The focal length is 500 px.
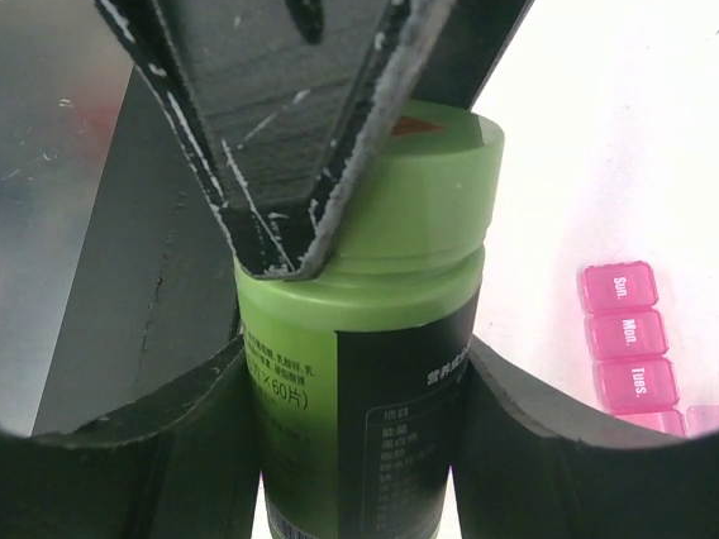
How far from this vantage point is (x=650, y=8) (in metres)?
0.351

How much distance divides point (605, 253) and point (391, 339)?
0.914 ft

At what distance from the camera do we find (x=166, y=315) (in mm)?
343

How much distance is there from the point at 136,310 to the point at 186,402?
0.290 m

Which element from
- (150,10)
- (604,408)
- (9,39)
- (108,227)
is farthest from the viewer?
(9,39)

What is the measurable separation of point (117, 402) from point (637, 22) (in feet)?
1.481

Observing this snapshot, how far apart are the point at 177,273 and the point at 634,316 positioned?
297 mm

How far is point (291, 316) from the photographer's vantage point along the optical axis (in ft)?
0.276

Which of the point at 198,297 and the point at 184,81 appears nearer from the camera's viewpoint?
the point at 184,81

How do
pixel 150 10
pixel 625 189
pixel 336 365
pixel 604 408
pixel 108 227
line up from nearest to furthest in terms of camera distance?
pixel 150 10 < pixel 336 365 < pixel 604 408 < pixel 625 189 < pixel 108 227

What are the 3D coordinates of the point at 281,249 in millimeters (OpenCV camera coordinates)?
(-11, -3, 71)

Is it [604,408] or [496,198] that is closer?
[604,408]

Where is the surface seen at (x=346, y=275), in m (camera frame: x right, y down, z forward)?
(-0.002, 0.001, 0.080)

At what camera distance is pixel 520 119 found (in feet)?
1.134

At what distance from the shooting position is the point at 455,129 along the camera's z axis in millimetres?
87

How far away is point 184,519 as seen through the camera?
0.073 metres

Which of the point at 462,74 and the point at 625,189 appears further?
the point at 625,189

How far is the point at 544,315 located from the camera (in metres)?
0.313

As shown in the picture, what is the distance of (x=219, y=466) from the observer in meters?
0.091

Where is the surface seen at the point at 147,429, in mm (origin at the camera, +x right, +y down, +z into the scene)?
(-31, 23, 72)

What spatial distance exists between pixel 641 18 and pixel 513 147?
13.4cm

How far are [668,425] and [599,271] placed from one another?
9.4cm

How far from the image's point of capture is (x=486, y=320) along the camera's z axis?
31.8cm
